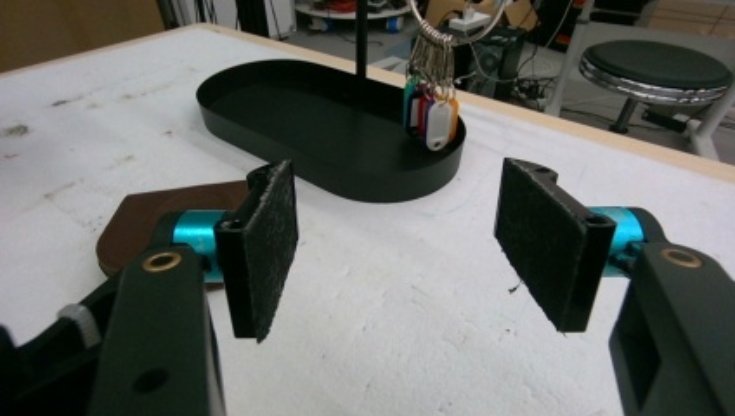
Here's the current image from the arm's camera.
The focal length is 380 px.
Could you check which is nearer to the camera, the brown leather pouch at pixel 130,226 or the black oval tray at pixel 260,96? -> the brown leather pouch
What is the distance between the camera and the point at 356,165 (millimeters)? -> 343 millimeters.
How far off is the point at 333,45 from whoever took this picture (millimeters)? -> It's about 2536 millimeters away.
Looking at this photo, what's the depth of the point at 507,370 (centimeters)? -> That's 20.1 centimeters.
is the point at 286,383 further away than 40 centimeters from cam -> No.
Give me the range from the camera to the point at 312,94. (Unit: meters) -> Estimated at 0.454 meters.
